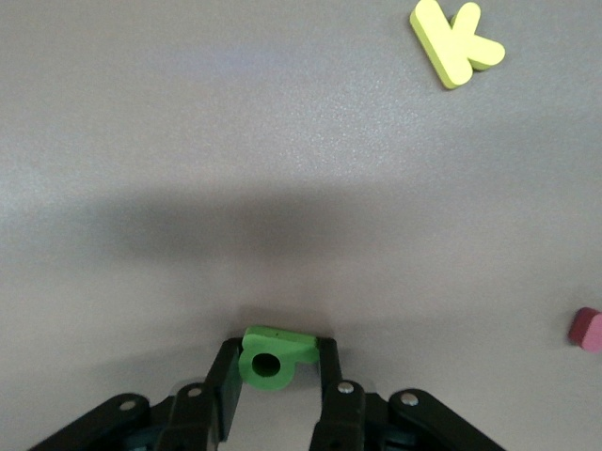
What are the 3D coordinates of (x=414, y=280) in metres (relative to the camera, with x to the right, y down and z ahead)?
(0.046, 0.022, 0.150)

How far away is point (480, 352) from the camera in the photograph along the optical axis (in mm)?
155

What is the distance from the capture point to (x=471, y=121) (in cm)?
14.1

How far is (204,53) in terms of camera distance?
13.6 cm

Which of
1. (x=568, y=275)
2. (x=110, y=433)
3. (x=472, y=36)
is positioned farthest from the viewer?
(x=568, y=275)

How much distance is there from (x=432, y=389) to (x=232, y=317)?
92 mm

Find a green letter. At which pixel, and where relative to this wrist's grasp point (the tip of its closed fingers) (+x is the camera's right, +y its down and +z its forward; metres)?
[274,354], offset (-0.001, -0.009, -0.019)

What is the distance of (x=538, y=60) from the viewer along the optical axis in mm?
138

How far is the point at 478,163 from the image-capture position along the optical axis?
143 millimetres

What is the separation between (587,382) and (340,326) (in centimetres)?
11.1

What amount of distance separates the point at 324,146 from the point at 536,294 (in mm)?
108

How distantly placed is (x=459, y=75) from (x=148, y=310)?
152 millimetres

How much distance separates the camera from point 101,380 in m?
0.15

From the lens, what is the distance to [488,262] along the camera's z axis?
0.489 ft

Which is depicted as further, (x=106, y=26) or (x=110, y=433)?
(x=106, y=26)

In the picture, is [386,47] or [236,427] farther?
[236,427]

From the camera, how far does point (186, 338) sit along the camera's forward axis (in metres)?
0.15

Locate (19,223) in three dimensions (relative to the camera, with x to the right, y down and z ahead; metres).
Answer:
(-0.114, -0.002, 0.145)
